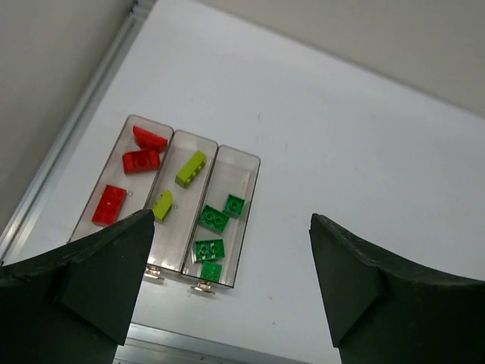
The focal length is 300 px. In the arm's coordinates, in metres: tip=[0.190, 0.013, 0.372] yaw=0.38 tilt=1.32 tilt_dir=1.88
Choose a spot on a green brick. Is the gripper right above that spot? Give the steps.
Green brick: at (213, 219)
Going straight down, the gripper lands at: (176, 286)
Offset right in the image ~ 0.049 m
Offset up in the image ~ 0.110 m
Image right, in the arm's axes = (cos(yaw), sin(yaw)) = (cos(0.38), sin(0.38)) = (0.929, 0.371)
Image up, in the arm's axes = (-sin(yaw), cos(yaw)) = (-0.371, 0.929)
Move = offset right * image right + offset up * image up = 0.049 * (0.929, 0.371) + 0.110 * (-0.371, 0.929) = (0.005, 0.120) m
Target = tip + move = (0.190, 0.013) + (0.005, 0.120) = (0.195, 0.133) m
Distance to move = sqrt(0.005**2 + 0.120**2) = 0.120 m
Lined up (within 0.02 m)? 0.120 >= 0.02, so no
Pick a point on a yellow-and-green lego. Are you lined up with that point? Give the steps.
Yellow-and-green lego: at (195, 163)
Going straight down, the gripper lands at: (176, 286)
Offset right in the image ~ 0.010 m
Offset up in the image ~ 0.201 m
Image right, in the arm's axes = (cos(yaw), sin(yaw)) = (cos(0.38), sin(0.38)) = (0.929, 0.371)
Image up, in the arm's axes = (-sin(yaw), cos(yaw)) = (-0.371, 0.929)
Move = offset right * image right + offset up * image up = 0.010 * (0.929, 0.371) + 0.201 * (-0.371, 0.929) = (-0.065, 0.190) m
Target = tip + move = (0.190, 0.013) + (-0.065, 0.190) = (0.125, 0.203) m
Distance to move = sqrt((-0.065)**2 + 0.190**2) = 0.201 m
Lined up (within 0.02 m)? 0.201 >= 0.02, so no
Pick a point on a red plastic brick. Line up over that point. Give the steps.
Red plastic brick: at (145, 139)
Going straight down, the gripper lands at: (176, 286)
Offset right in the image ~ -0.078 m
Offset up in the image ~ 0.233 m
Image right, in the arm's axes = (cos(yaw), sin(yaw)) = (cos(0.38), sin(0.38)) = (0.929, 0.371)
Image up, in the arm's axes = (-sin(yaw), cos(yaw)) = (-0.371, 0.929)
Move = offset right * image right + offset up * image up = -0.078 * (0.929, 0.371) + 0.233 * (-0.371, 0.929) = (-0.159, 0.188) m
Target = tip + move = (0.190, 0.013) + (-0.159, 0.188) = (0.031, 0.201) m
Distance to move = sqrt((-0.159)**2 + 0.188**2) = 0.246 m
Lined up to begin with (within 0.02 m)? 0.246 >= 0.02, so no
